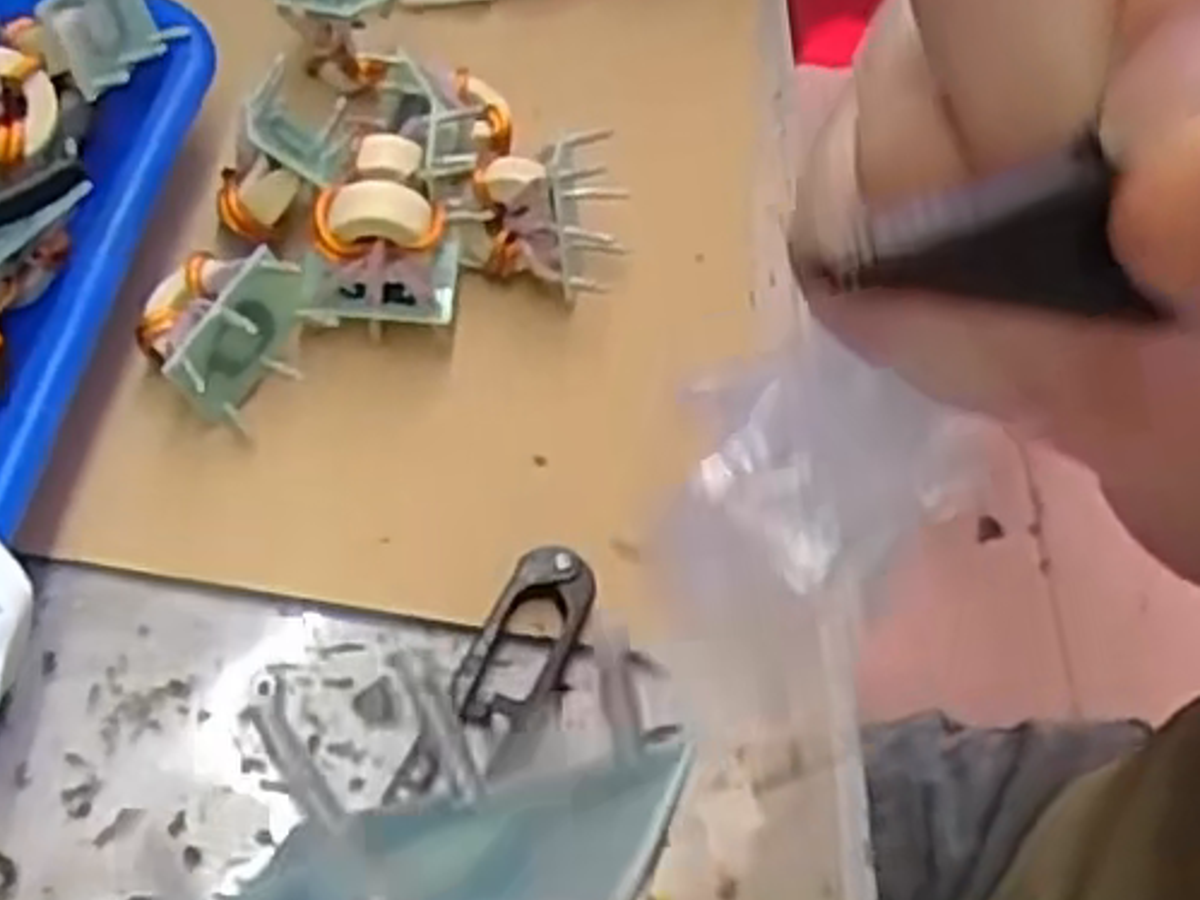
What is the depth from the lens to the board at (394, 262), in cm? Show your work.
Edges: (383, 177), (383, 326)
Physical size parallel to the image plane: about 3.7 cm
Size in pixels = 326 - 177 = 149 px
Focal length: about 1450 px
Distance from the camera = focal length * physical size / size in pixels = 1450 * 3.7 / 149 = 36.0 cm
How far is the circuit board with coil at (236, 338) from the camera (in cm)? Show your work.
Edges: (301, 264), (185, 401)
Physical size parallel to the image plane: about 4.4 cm
Size in pixels = sqrt((301 - 185)^2 + (401 - 264)^2) = 180 px
Distance from the camera = focal length * physical size / size in pixels = 1450 * 4.4 / 180 = 35.4 cm
